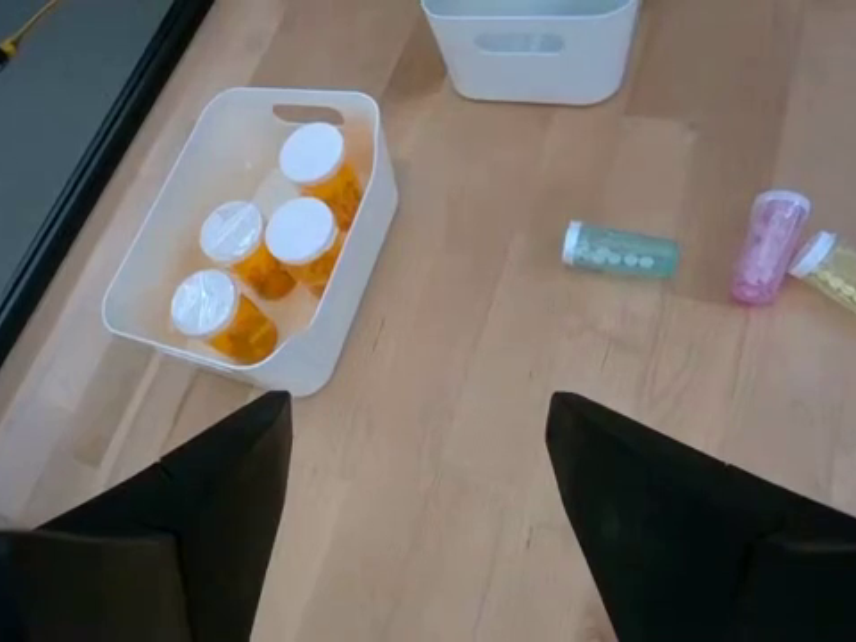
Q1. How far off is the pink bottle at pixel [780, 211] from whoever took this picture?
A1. 324 millimeters

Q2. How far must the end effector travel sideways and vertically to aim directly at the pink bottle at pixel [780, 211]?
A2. 226 millimeters right and 7 millimeters up

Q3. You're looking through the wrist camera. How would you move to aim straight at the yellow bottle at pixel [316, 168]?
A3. 42 millimeters left and 24 millimeters up

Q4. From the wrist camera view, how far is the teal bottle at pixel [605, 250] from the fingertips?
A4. 290 millimeters

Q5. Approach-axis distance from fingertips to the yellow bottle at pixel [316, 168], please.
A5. 294 millimeters

